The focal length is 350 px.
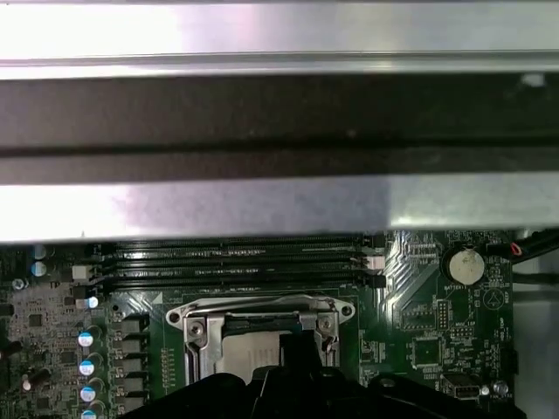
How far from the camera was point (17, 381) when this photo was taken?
185 millimetres

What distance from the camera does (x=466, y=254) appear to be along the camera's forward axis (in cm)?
18.8

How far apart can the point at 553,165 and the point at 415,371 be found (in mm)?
185

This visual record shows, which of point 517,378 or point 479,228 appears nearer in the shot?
point 479,228

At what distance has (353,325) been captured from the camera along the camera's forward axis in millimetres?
192

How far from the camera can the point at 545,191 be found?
4.1 centimetres

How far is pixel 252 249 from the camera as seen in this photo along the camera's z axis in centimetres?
18.7

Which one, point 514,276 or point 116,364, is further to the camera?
point 514,276

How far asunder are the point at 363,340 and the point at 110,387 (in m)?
0.141

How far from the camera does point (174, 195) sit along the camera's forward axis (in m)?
0.040

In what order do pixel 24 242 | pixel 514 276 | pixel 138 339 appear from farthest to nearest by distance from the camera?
1. pixel 514 276
2. pixel 138 339
3. pixel 24 242

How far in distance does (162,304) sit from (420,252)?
14.5cm

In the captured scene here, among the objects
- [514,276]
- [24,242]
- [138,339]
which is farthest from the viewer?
[514,276]

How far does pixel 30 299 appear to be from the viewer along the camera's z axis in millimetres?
185

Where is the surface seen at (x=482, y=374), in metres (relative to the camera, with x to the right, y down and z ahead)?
(0.117, 0.092, 0.195)

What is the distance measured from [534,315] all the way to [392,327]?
0.315 feet

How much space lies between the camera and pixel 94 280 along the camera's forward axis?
0.178 m

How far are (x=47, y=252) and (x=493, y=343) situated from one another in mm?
249

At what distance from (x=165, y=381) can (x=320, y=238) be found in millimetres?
115

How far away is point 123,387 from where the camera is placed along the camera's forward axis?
18.6 cm

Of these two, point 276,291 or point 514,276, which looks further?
point 514,276

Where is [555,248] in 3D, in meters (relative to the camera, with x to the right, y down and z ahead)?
(0.165, 0.021, 0.204)

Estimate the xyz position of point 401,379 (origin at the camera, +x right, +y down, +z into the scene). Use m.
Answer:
(0.038, 0.051, 0.105)
